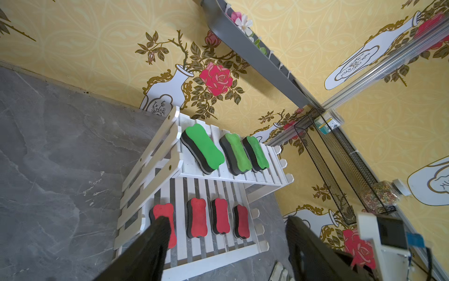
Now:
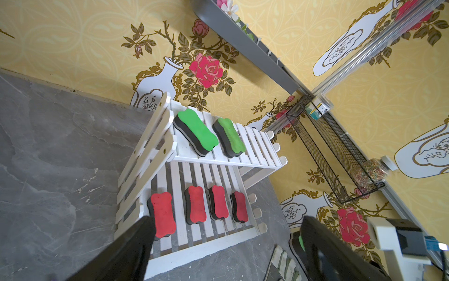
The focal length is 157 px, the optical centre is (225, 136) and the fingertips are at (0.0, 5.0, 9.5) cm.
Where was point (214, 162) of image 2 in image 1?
[219, 179]
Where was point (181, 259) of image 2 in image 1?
[179, 275]
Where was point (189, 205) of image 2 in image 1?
[191, 217]
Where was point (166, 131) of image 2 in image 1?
[173, 146]
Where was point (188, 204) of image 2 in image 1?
[190, 216]
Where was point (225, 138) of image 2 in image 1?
[232, 154]
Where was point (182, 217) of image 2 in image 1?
[183, 230]
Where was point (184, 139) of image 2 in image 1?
[191, 155]
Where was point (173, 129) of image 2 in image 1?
[180, 145]
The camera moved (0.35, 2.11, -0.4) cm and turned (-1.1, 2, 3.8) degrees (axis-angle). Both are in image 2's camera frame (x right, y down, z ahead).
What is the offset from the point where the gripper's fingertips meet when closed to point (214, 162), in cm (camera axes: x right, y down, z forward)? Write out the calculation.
In image 1: (219, 179)
Lens distortion: small
With the camera's turn undone = (219, 179) rotated by (1.1, -2, -3.8) degrees = (216, 176)
Shift in y = 176 - 162 = 14 px
Pixels from centre = 176 - 136 = 40 px
Depth = (focal length * move down - pixels from centre * move ahead) / shift = (157 * 2.11 - 40 * (-0.4)) / 14 = (331.27 - (-16)) / 14 = 347.27 / 14 = 24.8 cm
Right of the camera ≈ -1.8 cm
Down from the camera ≈ 3.9 cm
From the fingertips = (right, down, depth) - fingertips = (-1.8, 3.9, 24.8) - (0.0, 5.0, 9.5) = (-1.8, -1.1, 15.3) cm
Would closing now pinch that exact spot? no
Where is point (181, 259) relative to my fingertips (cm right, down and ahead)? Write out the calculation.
In image 1: (179, 275)
Lens distortion: small
With the camera's turn undone = (179, 275) rotated by (1.1, -2, -3.8) degrees = (183, 274)
Shift in y = 274 - 259 = 15 px
Pixels from centre = 274 - 136 = 138 px
Depth = (focal length * move down - pixels from centre * move ahead) / shift = (157 * 2.11 - 138 * (-0.4)) / 15 = (331.27 - (-55.2)) / 15 = 386.47 / 15 = 25.8 cm
Right of the camera ≈ -7.3 cm
Down from the camera ≈ 19.1 cm
From the fingertips = (right, down, depth) - fingertips = (-7.3, 19.1, 25.8) - (0.0, 5.0, 9.5) = (-7.3, 14.1, 16.3) cm
Would closing now pinch that exact spot? no
